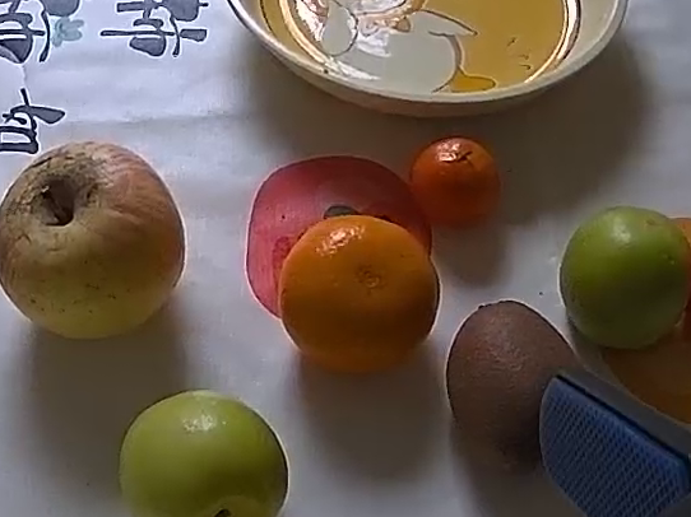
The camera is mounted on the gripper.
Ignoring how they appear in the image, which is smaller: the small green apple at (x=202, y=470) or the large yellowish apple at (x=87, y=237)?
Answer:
the small green apple
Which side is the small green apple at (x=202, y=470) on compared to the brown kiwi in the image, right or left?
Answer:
left
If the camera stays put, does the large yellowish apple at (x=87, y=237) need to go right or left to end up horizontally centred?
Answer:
right
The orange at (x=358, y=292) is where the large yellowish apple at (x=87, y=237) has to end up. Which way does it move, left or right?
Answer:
right
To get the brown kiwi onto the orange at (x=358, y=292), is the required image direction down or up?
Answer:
up
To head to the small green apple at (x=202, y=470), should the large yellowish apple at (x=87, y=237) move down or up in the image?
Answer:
down
